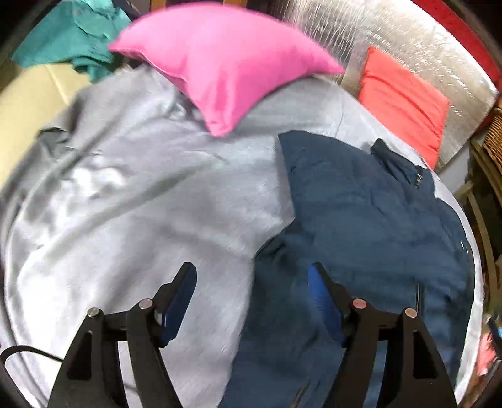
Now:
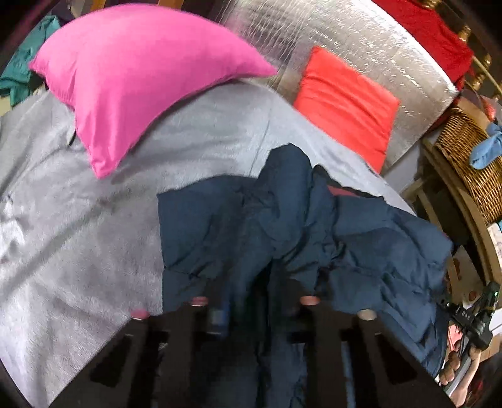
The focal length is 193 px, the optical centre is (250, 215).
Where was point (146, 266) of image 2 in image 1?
[258, 206]
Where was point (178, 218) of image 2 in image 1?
[290, 168]
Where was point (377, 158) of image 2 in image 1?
[431, 155]
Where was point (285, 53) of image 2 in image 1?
[345, 53]
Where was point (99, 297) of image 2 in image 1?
[212, 226]
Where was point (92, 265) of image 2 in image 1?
[207, 201]
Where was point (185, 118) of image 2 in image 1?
[276, 103]
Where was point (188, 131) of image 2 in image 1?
[279, 114]
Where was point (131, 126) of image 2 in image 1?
[243, 101]
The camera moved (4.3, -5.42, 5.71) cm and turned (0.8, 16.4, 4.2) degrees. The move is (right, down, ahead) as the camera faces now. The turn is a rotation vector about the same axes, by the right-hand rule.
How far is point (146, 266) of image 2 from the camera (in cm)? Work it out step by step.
Same point in image 1: (258, 206)
Lens distortion: too large to triangulate
Depth by eye: about 15.8 cm
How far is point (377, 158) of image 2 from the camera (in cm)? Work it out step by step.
Same point in image 1: (431, 155)
Lens distortion: too large to triangulate
Depth by eye: about 55.5 cm
